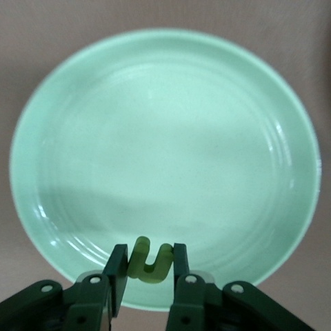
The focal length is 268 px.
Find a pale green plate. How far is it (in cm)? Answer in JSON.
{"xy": [68, 139], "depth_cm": 18.1}
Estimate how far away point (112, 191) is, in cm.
19.8
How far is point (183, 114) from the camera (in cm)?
17.6
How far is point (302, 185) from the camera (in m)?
0.17
